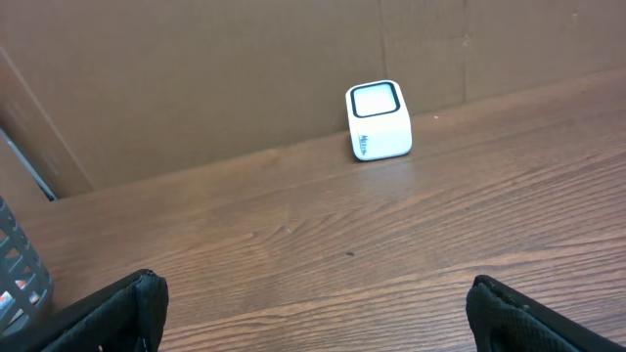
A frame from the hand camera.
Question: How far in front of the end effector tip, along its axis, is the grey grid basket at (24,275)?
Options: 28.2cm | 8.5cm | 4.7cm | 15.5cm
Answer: 15.5cm

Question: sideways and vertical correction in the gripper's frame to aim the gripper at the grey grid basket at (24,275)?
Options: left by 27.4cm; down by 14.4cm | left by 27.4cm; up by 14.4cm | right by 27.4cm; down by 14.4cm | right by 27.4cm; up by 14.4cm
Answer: left by 27.4cm; down by 14.4cm

